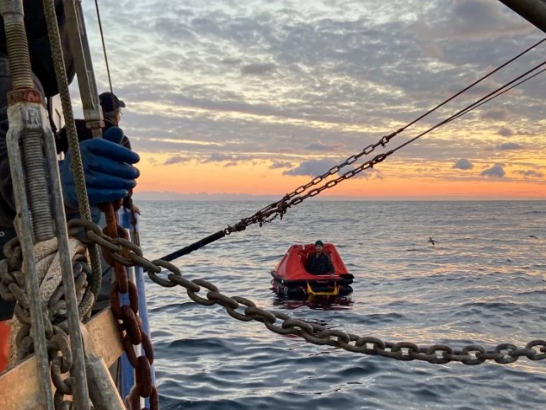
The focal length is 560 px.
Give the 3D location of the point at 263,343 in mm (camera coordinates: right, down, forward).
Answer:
(-198, 3257, 13199)

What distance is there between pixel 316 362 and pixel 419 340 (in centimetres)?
299

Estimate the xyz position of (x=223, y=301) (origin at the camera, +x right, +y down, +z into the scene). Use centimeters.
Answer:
(-19, 39, 226)

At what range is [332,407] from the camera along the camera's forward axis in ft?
28.2

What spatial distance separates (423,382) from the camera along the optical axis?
955 centimetres

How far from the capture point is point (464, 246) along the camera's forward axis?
43.4 meters

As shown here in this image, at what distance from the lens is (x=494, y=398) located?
8.64 metres

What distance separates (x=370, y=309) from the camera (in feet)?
55.2

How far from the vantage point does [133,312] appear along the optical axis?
7.82 ft

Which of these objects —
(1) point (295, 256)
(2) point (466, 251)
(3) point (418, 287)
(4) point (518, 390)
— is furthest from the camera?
(2) point (466, 251)

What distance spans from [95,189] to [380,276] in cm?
2381

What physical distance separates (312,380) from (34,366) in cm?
899

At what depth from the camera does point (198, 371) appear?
10.9 m

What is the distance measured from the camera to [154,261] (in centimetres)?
223

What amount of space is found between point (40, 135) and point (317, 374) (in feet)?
31.5

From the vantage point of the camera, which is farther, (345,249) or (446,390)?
(345,249)

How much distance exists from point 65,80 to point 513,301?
61.1ft

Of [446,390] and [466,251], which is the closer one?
[446,390]

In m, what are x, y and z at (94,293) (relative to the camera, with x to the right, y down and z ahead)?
(-0.61, 0.31, 2.03)

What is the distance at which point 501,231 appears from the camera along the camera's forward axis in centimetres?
6289

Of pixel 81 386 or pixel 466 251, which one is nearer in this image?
pixel 81 386

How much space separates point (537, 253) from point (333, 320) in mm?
27471

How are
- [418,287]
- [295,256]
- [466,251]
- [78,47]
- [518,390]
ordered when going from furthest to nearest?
[466,251]
[418,287]
[295,256]
[518,390]
[78,47]
